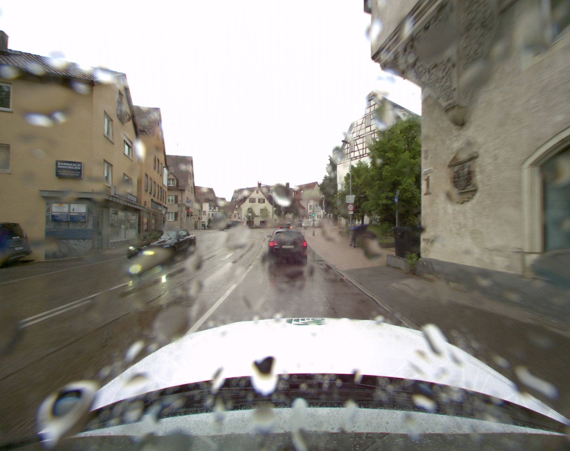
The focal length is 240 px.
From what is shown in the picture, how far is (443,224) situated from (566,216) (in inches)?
84.8

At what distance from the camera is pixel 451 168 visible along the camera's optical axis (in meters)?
5.41

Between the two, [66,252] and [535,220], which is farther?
[66,252]

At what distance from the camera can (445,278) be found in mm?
5589

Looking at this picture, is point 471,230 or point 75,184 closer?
point 471,230

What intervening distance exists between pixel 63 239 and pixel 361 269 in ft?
46.6

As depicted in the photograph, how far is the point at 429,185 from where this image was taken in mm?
6218

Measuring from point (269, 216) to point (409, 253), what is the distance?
61.4 meters

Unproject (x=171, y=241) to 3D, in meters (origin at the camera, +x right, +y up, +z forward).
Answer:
(-5.03, -0.73, 11.25)

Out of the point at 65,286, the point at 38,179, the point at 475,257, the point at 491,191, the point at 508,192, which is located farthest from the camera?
the point at 38,179

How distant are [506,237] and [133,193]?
23.2 meters

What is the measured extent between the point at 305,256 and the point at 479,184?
6.56 m

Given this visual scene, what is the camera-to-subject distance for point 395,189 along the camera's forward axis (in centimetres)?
1581

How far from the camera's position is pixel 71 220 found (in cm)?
1279

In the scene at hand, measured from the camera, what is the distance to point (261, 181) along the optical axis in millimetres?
28079

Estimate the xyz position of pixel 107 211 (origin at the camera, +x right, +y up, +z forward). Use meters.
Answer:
(-10.43, 0.83, 15.18)

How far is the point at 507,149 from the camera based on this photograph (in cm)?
406

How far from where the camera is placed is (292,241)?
32.5ft

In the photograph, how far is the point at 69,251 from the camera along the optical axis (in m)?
12.8

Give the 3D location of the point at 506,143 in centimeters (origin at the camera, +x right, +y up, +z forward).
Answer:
(404, 147, 411)

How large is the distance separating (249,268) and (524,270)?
7.50 metres

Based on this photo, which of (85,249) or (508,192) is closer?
(508,192)

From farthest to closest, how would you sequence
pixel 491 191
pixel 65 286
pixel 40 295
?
pixel 65 286, pixel 40 295, pixel 491 191
